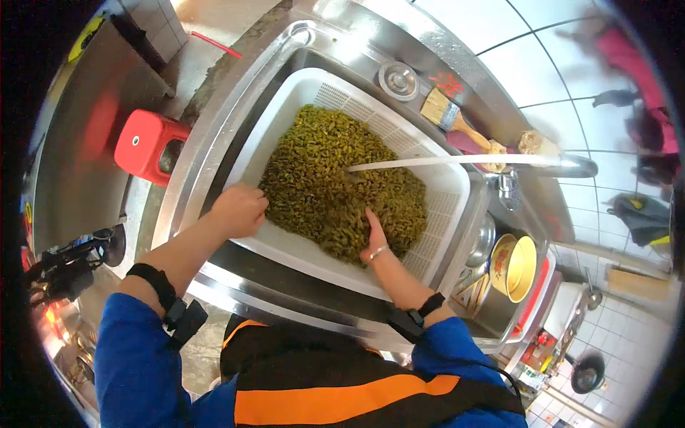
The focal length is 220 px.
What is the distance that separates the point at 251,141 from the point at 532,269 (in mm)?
1034

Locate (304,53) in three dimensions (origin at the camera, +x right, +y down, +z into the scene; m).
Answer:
(-0.091, -0.316, 0.305)

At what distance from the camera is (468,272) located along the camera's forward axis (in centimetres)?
76.0

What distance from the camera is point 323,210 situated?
0.49 meters

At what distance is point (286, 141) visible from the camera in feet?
1.41

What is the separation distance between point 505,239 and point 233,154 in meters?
0.91

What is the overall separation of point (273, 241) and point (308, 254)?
0.254 ft

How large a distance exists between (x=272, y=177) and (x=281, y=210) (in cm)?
7.4

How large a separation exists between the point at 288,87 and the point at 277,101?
33mm

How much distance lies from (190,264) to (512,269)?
100.0 cm

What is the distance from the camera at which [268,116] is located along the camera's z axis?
32.5cm

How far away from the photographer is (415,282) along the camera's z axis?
39.4 cm

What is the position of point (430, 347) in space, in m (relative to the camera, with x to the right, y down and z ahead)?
(0.116, 0.186, 0.280)

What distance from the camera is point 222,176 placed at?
12.13 inches

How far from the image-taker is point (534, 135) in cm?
30.9

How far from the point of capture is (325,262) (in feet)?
1.49

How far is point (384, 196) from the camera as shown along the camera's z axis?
49.3 cm

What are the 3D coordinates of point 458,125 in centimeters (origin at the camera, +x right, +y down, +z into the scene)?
(21.8, -20.8, 38.4)
